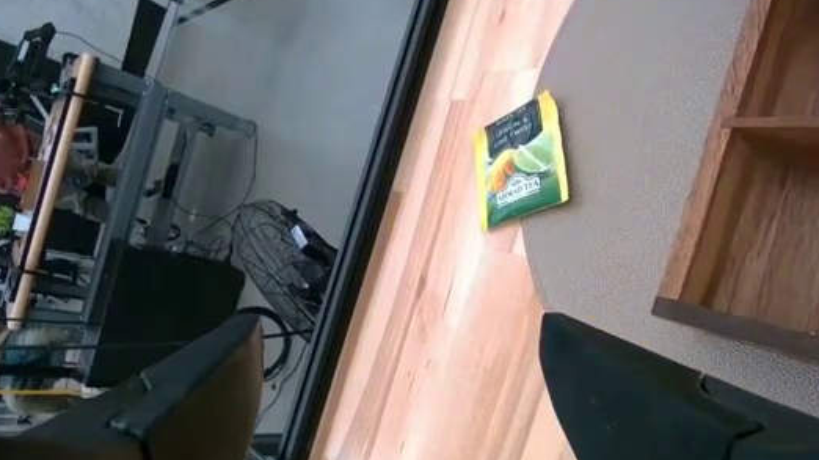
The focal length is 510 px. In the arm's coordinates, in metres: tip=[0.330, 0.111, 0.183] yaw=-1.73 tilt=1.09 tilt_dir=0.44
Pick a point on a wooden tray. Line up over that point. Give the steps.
Wooden tray: at (758, 284)
Where the gripper would land: (704, 423)
Offset right in the image ≈ 0.040 m
Offset up in the image ≈ 0.050 m
Image right, in the arm's axes = (cos(yaw), sin(yaw)) = (cos(-1.73), sin(-1.73)) = (-0.159, -0.987)
Image up, in the arm's axes = (-sin(yaw), cos(yaw)) = (0.987, -0.159)
Move = offset right × image right + offset up × image up = 0.040 × (-0.159, -0.987) + 0.050 × (0.987, -0.159) = (0.043, -0.047) m
Goal = tip + move = (0.330, 0.111) + (0.043, -0.047) = (0.373, 0.064) m
Length of the move = √(0.043² + (-0.047)²) = 0.064 m
Lined up to begin with (within 0.02 m)? 0.064 ≥ 0.02, so no
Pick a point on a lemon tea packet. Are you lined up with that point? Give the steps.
Lemon tea packet: at (518, 145)
Where the gripper would land: (704, 423)
Offset right in the image ≈ -0.052 m
Offset up in the image ≈ 0.175 m
Image right, in the arm's axes = (cos(yaw), sin(yaw)) = (cos(-1.73), sin(-1.73)) = (-0.159, -0.987)
Image up, in the arm's axes = (-sin(yaw), cos(yaw)) = (0.987, -0.159)
Move = offset right × image right + offset up × image up = -0.052 × (-0.159, -0.987) + 0.175 × (0.987, -0.159) = (0.181, 0.023) m
Goal = tip + move = (0.330, 0.111) + (0.181, 0.023) = (0.511, 0.134) m
Length of the move = √(0.181² + 0.023²) = 0.182 m
Lined up (within 0.02 m)? 0.182 ≥ 0.02, so no
